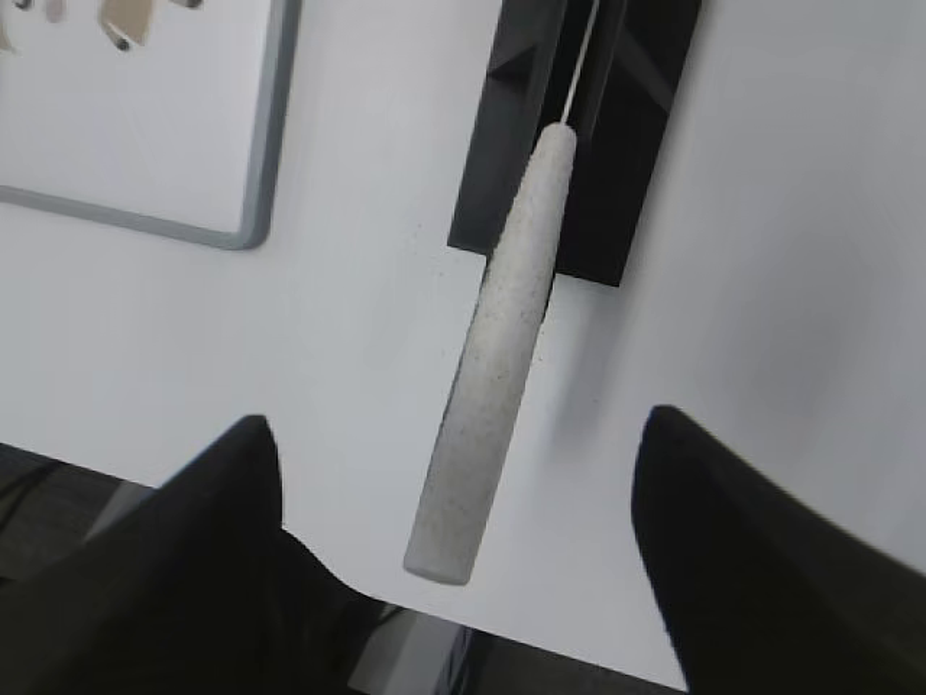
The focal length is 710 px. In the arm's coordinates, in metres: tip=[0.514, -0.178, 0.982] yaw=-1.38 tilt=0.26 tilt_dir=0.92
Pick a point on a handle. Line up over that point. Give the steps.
Handle: at (491, 364)
Where the gripper would land: (495, 370)
Gap right in the image ≈ -0.001 m
Gap up in the image ≈ 0.001 m
Image right, in the arm's axes = (cos(yaw), sin(yaw)) = (cos(-1.38), sin(-1.38)) = (0.190, -0.982)
Image up, in the arm's axes = (-sin(yaw), cos(yaw)) = (0.982, 0.190)
Move = gap right × image right + gap up × image up = -0.001 × (0.190, -0.982) + 0.001 × (0.982, 0.190) = (0.001, 0.001) m
New position = tip + move = (0.514, -0.178) + (0.001, 0.001) = (0.515, -0.177) m
Distance to move = √(0.001² + 0.001²) = 0.001 m
Lined up already (within 0.02 m)? 0.001 < 0.02, so yes
